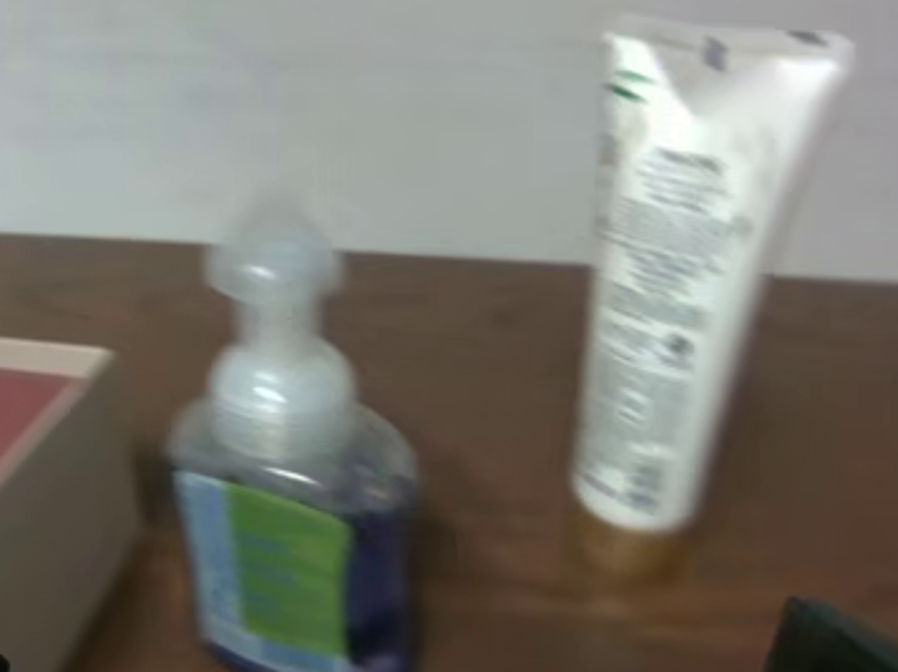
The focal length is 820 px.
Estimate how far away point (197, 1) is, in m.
0.552
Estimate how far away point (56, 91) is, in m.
0.600
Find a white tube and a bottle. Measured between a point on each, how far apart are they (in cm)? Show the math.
White tube: at (720, 94), depth ≈ 25.0 cm
Bottle: at (298, 466), depth ≈ 23.2 cm
Difference across the image ≈ 17.1 cm
Depth difference = 25.0 - 23.2 = 1.8 cm
Total distance = √(difference across the image² + depth difference²) = √(17.1² + 1.8²) = 17.2 cm
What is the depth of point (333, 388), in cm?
23.3
